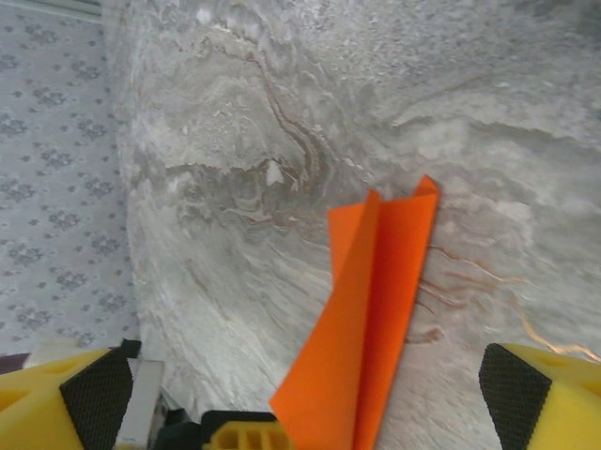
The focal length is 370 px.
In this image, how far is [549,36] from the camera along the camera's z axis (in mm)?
121

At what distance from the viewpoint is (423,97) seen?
0.161 metres

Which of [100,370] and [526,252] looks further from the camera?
[526,252]

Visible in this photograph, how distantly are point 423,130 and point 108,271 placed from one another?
0.721 metres

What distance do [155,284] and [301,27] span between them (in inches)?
18.10

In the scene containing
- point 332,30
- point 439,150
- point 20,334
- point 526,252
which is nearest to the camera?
point 526,252

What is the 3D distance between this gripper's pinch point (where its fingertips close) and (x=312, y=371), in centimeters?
7.0

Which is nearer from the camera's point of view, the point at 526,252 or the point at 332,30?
the point at 526,252

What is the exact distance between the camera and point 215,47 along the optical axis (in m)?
0.316

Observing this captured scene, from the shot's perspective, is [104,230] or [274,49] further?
[104,230]

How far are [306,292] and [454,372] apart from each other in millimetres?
108

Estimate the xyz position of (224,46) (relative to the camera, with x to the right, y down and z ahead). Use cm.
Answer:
(-6.4, -14.9, 30.4)

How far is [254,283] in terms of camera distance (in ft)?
1.004

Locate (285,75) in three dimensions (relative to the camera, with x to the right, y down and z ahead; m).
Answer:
(-0.010, -0.099, 0.240)

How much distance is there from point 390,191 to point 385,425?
0.424ft

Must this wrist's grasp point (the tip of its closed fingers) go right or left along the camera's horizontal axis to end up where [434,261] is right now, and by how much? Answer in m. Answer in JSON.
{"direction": "right", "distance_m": 0.059}

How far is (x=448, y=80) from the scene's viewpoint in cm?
15.1

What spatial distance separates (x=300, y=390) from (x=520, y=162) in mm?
127

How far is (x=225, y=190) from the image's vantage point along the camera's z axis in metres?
0.330

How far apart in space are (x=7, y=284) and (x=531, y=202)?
2.567 ft

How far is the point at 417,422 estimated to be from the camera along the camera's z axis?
0.601 ft

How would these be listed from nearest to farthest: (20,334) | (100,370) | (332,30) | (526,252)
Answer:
1. (100,370)
2. (526,252)
3. (332,30)
4. (20,334)

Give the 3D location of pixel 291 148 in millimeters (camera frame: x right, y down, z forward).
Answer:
(-7, -51, 244)

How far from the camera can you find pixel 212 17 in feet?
1.033

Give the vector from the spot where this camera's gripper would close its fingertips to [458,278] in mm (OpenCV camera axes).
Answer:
(66, -12, 64)

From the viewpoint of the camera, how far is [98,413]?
0.081 metres

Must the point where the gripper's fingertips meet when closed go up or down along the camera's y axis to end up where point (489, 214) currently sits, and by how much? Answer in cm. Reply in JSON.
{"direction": "up", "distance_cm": 4.0}
